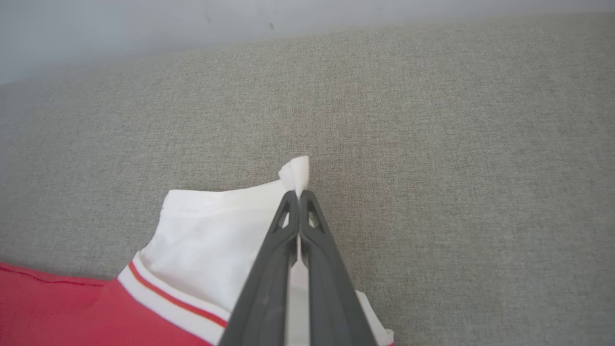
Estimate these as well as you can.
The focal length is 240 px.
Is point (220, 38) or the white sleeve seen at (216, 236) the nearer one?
The white sleeve seen at (216, 236)
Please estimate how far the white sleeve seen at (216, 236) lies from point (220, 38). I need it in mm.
Around 362 mm
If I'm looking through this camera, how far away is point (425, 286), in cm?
Around 12.9 cm
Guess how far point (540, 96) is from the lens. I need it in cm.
Around 16.4 cm
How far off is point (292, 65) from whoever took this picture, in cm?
Around 20.5 cm
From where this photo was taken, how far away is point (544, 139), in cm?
Around 15.1 cm
